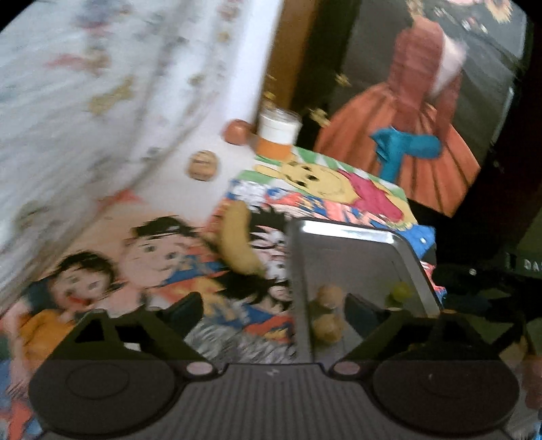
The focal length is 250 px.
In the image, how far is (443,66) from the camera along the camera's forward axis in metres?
0.517

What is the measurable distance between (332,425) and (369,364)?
0.024 meters

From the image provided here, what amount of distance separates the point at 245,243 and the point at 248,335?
0.324 ft

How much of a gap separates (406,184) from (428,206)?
133 millimetres

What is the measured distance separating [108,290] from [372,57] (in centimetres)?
84.6

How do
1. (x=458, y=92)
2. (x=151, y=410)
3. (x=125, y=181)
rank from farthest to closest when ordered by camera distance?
(x=458, y=92)
(x=125, y=181)
(x=151, y=410)

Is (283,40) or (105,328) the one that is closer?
(105,328)

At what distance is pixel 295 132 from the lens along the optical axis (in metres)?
0.512

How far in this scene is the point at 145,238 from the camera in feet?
0.902

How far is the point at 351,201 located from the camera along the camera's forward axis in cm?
47.4

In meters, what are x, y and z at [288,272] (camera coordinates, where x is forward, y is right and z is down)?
(0.289, 0.018, 0.046)

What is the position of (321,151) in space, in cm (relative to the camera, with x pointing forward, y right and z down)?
(82.0, 16.6, -27.9)

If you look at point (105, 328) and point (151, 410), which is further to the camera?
point (105, 328)

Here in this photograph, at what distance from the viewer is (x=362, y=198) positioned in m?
0.500

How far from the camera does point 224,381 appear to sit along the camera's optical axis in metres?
0.054

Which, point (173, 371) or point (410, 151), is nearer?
point (173, 371)

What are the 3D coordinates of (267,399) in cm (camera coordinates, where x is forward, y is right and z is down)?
(4.8, -0.1, 3.8)

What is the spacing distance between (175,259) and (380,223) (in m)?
0.322

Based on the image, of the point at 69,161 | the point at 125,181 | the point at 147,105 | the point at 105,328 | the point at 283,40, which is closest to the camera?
the point at 105,328

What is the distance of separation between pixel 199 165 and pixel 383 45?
0.671 metres

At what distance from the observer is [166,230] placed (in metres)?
0.295

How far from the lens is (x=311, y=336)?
0.737 ft

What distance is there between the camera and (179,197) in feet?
1.160
